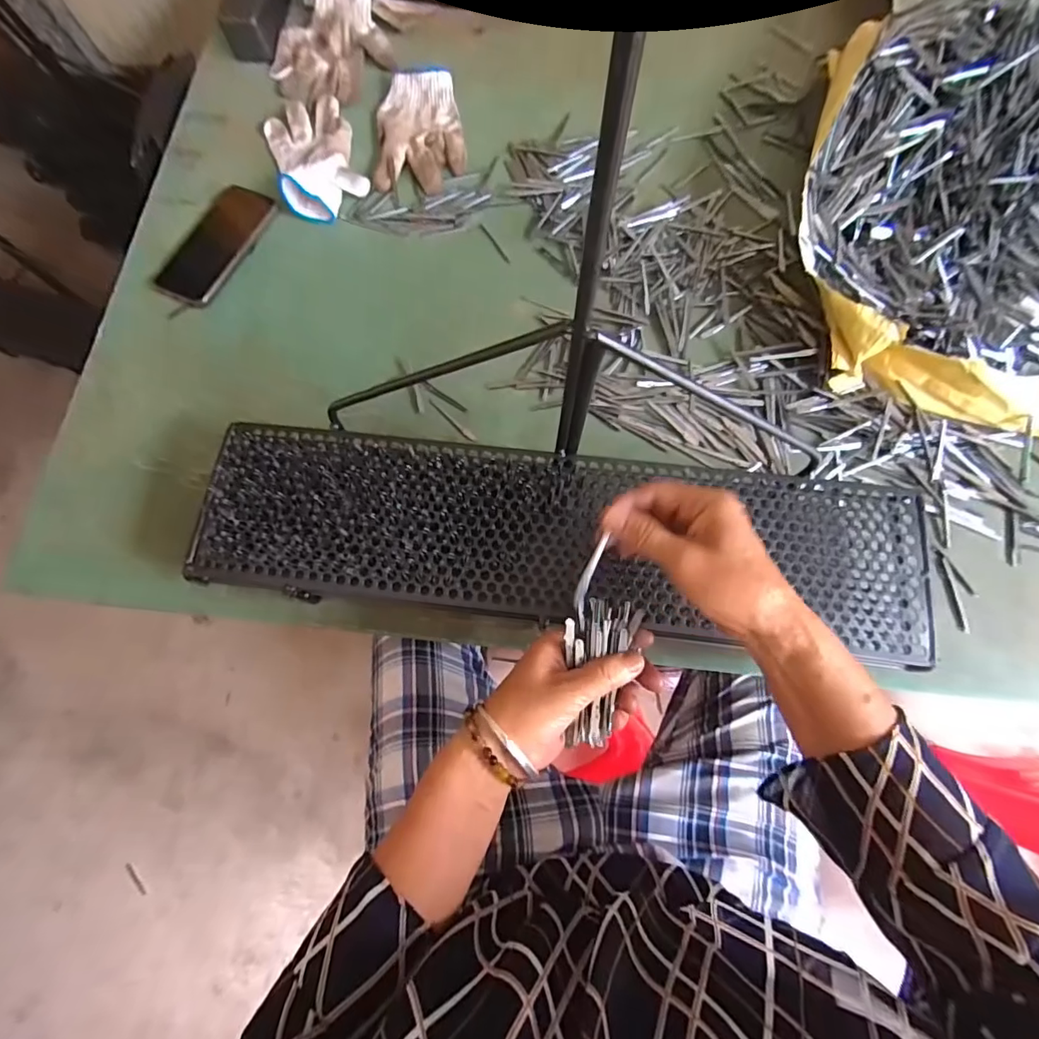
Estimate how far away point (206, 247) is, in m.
0.567
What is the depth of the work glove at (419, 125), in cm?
61.3
